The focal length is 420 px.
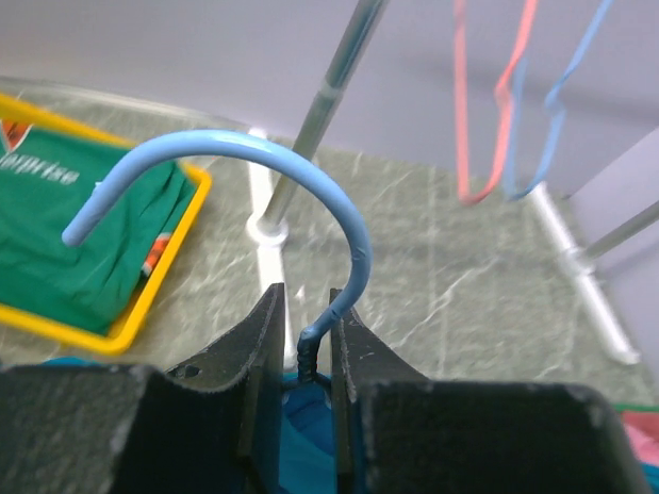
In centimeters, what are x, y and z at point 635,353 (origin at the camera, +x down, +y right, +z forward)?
(17.3, 49.4, 66.6)

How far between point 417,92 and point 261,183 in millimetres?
292

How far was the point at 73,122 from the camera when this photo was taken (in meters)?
0.50

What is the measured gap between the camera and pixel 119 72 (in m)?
0.60

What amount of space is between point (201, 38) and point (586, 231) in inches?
31.91

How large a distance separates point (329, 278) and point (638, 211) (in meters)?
0.62

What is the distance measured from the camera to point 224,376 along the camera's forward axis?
0.238 feet

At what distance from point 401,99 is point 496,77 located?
0.491ft

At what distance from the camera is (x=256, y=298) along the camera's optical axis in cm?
52.3

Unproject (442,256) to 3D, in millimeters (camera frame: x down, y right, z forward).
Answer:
(15, 182, 672)

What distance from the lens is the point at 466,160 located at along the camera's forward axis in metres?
0.79

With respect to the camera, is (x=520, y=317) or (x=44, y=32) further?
(x=520, y=317)

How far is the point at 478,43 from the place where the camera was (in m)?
0.60

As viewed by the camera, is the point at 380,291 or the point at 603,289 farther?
the point at 603,289

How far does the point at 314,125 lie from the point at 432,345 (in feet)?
1.12

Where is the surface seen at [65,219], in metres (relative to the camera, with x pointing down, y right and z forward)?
(-0.029, -0.281, 0.440)

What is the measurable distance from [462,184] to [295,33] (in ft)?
1.29

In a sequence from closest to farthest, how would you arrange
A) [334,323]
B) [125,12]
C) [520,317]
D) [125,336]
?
[334,323], [125,336], [125,12], [520,317]

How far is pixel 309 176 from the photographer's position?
9.0cm

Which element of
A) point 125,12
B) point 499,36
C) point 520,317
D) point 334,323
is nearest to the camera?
point 334,323

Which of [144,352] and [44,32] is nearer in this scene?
[144,352]

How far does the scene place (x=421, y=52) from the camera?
61.0 cm

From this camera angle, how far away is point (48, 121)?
1.629 ft
